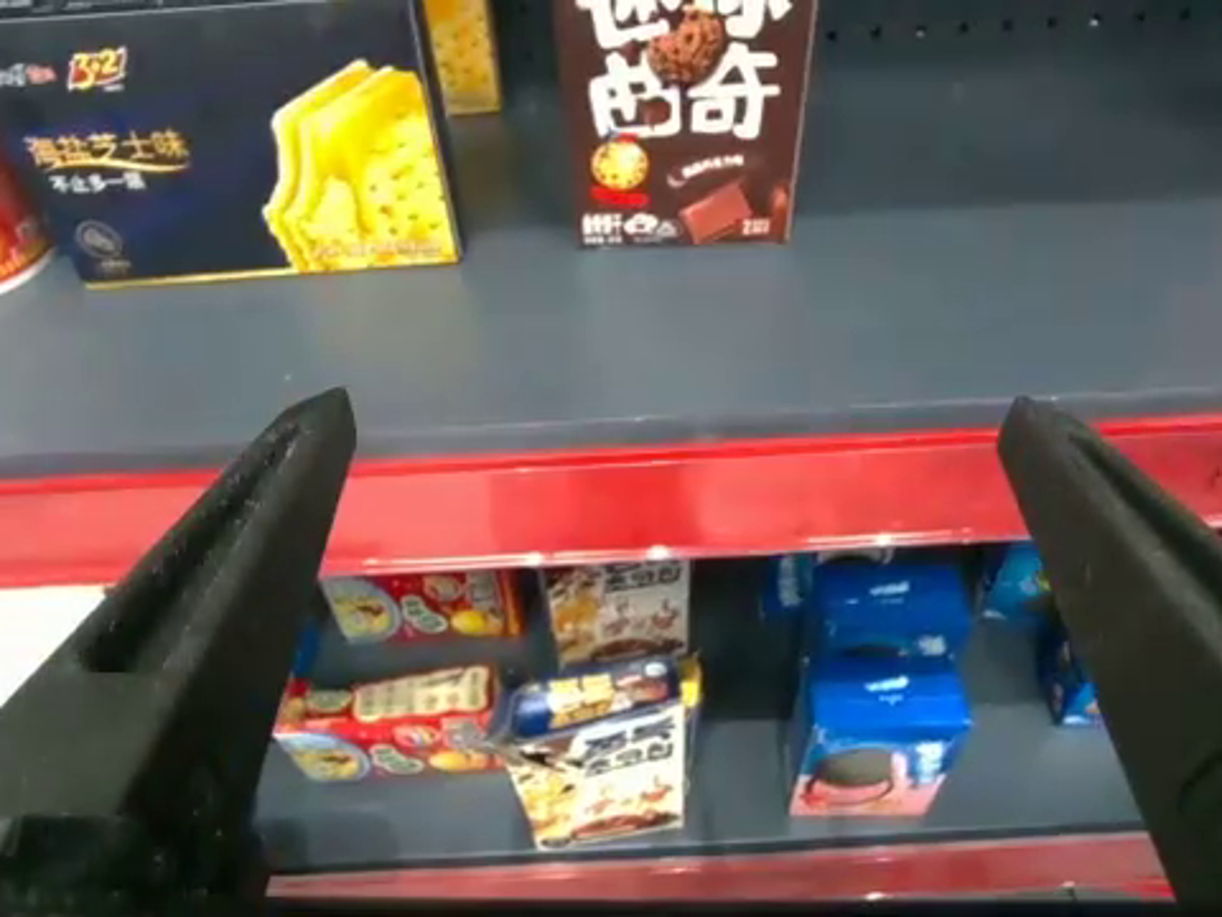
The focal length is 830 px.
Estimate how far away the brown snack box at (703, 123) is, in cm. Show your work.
Real size: about 8.9 cm
Edges: (566, 123), (800, 123)
Size in pixels = 800 - 566 = 234 px
Depth = focal length * real size / size in pixels = 830 * 8.9 / 234 = 31.6 cm
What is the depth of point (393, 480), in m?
0.276
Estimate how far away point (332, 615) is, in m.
0.704
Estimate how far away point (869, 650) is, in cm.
54.1
